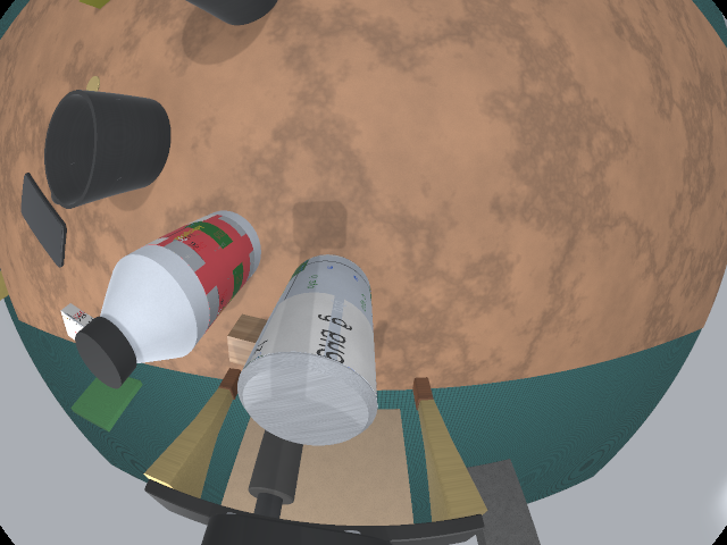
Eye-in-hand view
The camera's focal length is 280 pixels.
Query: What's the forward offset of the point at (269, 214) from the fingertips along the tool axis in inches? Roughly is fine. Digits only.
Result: 4
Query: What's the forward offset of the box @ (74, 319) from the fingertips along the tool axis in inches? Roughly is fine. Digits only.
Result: 3
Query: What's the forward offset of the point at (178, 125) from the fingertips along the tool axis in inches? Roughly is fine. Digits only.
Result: 4
